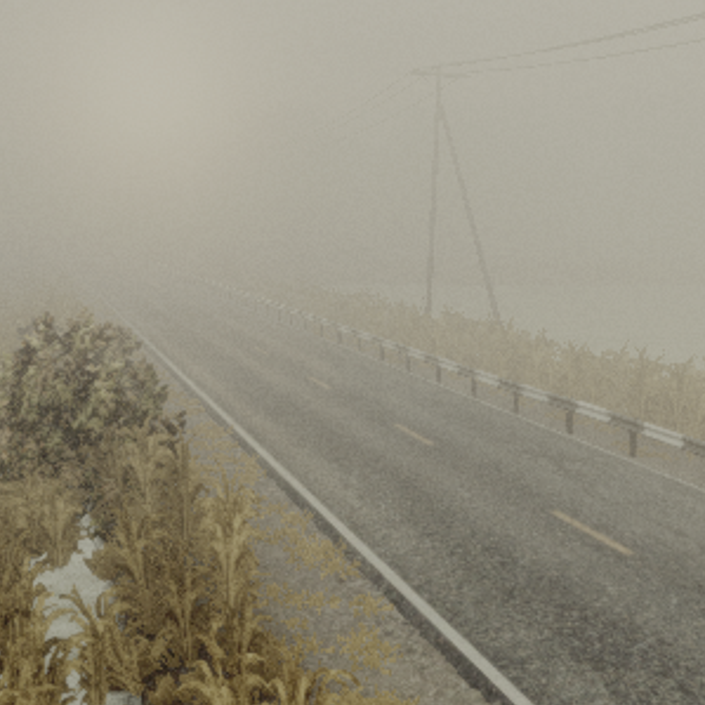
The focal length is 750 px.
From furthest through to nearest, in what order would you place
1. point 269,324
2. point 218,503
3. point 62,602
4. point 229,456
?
point 269,324 → point 229,456 → point 62,602 → point 218,503

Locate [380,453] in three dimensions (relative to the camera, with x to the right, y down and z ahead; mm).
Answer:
(528, 2164, 16639)

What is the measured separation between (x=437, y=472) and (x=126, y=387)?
26.7ft

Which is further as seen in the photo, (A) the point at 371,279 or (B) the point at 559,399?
(A) the point at 371,279

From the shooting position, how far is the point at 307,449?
17.0 m

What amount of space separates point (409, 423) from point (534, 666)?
10014 millimetres

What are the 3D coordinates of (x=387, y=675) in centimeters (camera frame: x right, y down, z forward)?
(36, 380, 924)

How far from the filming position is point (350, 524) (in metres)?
13.1

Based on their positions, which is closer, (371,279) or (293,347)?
(293,347)

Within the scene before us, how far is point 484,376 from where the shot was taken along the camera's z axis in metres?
21.8

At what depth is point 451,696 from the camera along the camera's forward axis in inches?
349

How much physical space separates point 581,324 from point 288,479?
31.6 meters

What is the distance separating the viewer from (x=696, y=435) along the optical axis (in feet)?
59.5

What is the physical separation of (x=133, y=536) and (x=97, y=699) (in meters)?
1.92

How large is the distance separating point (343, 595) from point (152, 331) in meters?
24.6

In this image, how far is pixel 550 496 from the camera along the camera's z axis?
14425mm

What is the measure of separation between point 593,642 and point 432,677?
6.76ft

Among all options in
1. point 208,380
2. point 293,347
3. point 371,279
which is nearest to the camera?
point 208,380

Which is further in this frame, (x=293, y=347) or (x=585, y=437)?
(x=293, y=347)
